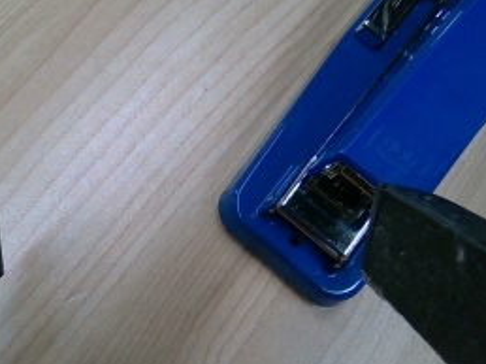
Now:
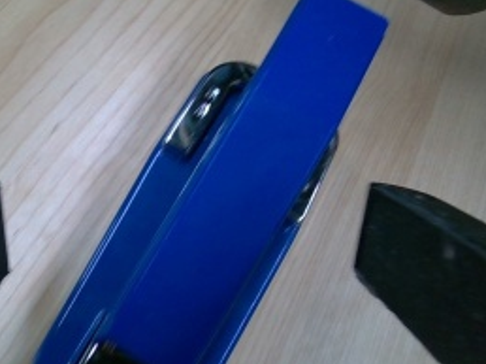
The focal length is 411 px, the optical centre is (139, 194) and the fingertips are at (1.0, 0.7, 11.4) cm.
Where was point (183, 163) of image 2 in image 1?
[374, 50]
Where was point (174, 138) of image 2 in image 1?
[372, 22]
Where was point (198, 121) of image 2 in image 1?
[394, 12]
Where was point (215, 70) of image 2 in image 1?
out of view
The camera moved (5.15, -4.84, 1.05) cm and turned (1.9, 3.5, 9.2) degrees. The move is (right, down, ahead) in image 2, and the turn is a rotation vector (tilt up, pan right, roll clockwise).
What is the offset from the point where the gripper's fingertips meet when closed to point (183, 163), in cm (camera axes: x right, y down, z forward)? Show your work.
Match in image 1: (374, 50)
Lens distortion: small
Corrected for the turn = (374, 50) rotated by (-1.9, -3.5, -9.2) degrees = (316, 37)
Parallax in x = 316 - 183 = 133 px
Pixels from centre = 316 - 139 = 177 px
Depth = (focal length * move right - pixels from centre * move ahead) / parallax = (411 * 5.15 - 177 * 1.05) / 133 = (2116.65 - 185.85) / 133 = 1930.8 / 133 = 14.5 cm
Right of the camera = (x - centre x) * depth / focal length = (183 - 139) * 14.5 / 411 = 1.6 cm
Down from the camera = (y - centre y) * depth / focal length = (163 - 194) * 14.5 / 411 = -1.1 cm
From the fingertips = (right, down, depth) - fingertips = (1.6, -1.1, 14.5) - (1.0, 0.7, 11.4) = (0.6, -1.8, 3.1) cm
Between the fingers? no
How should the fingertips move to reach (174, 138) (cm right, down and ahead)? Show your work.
Match in image 1: (372, 22)
Lens distortion: small
Corrected for the turn = (372, 22) rotated by (-1.9, -3.5, -9.2) degrees = (309, 11)
Parallax in x = 309 - 174 = 135 px
Pixels from centre = 309 - 139 = 170 px
Depth = (focal length * move right - pixels from centre * move ahead) / parallax = (411 * 5.15 - 170 * 1.05) / 135 = (2116.65 - 178.5) / 135 = 1938.15 / 135 = 14.4 cm
Right of the camera = (x - centre x) * depth / focal length = (174 - 139) * 14.4 / 411 = 1.2 cm
Down from the camera = (y - centre y) * depth / focal length = (138 - 194) * 14.4 / 411 = -2.0 cm
From the fingertips = (right, down, depth) - fingertips = (1.2, -2.0, 14.4) - (1.0, 0.7, 11.4) = (0.2, -2.7, 3.0) cm
Between the fingers? no
